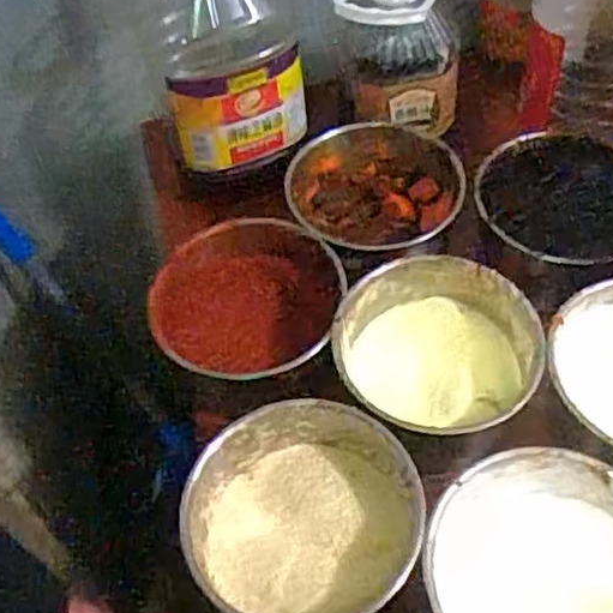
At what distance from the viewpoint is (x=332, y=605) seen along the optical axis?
1.955 ft

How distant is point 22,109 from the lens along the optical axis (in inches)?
39.35

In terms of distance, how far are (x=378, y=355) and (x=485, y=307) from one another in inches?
4.23

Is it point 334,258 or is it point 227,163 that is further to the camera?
point 227,163

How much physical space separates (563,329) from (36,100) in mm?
687

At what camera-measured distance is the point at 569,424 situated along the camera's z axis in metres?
0.695

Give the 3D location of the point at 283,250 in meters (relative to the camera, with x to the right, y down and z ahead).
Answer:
(-0.021, -0.053, 0.760)

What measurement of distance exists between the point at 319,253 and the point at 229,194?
1.060 ft

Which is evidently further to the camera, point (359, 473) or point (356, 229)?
point (356, 229)

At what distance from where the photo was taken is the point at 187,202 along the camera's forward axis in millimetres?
1061

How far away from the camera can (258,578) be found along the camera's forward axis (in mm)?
624

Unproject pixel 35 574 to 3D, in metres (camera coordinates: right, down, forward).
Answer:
(-0.193, 0.190, 0.595)

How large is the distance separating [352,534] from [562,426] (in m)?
0.208

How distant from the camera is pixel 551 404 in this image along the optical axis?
70.8 cm

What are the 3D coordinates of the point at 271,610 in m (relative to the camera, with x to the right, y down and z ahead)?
(-0.025, 0.221, 0.606)

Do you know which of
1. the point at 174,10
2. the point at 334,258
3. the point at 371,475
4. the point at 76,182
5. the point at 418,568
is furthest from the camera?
the point at 76,182

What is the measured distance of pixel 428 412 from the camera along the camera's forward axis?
695 mm

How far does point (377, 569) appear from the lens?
609mm

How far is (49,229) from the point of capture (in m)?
1.084

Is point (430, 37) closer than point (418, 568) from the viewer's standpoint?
No

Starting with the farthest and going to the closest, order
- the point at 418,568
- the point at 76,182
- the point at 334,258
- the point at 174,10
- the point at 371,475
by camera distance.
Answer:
the point at 76,182
the point at 174,10
the point at 334,258
the point at 371,475
the point at 418,568

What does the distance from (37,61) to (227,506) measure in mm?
601

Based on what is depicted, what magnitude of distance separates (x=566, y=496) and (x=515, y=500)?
3.9 centimetres
